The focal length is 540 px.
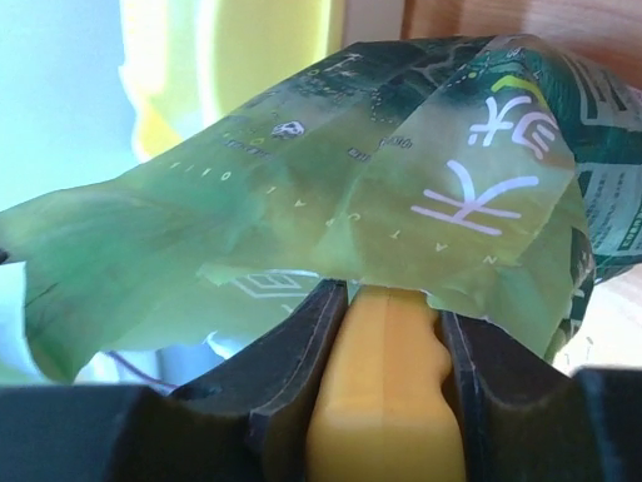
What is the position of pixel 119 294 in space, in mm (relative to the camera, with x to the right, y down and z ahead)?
(-57, 15, 163)

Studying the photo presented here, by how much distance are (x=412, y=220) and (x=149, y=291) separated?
0.079 m

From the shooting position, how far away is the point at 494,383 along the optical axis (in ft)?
0.237

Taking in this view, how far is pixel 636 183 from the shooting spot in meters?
0.214

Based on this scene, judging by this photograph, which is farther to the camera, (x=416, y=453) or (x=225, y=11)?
(x=225, y=11)

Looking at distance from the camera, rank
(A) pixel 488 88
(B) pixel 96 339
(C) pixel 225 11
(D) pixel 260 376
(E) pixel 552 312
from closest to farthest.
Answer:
1. (D) pixel 260 376
2. (E) pixel 552 312
3. (B) pixel 96 339
4. (A) pixel 488 88
5. (C) pixel 225 11

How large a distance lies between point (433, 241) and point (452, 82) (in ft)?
0.301

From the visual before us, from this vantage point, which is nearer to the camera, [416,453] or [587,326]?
[416,453]

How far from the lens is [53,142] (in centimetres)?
81.6

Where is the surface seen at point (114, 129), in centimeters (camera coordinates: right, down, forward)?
(-31.1, -17.1, 85.8)

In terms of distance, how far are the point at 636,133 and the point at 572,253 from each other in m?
0.113

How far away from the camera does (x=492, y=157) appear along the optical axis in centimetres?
15.8

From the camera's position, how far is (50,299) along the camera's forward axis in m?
0.161

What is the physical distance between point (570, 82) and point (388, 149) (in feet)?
0.298

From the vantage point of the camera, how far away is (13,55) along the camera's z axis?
0.735m

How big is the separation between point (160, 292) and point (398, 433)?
0.106 m

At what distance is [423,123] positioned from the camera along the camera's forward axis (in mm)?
181

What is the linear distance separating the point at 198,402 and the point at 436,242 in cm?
8.0

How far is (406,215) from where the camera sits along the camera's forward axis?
14.6 cm

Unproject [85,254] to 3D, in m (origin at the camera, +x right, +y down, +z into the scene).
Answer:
(-0.070, 0.004, 0.172)

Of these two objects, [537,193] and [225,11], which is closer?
[537,193]

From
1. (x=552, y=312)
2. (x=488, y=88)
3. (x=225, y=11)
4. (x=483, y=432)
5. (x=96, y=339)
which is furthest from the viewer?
(x=225, y=11)

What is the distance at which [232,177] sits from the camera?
19.0 centimetres
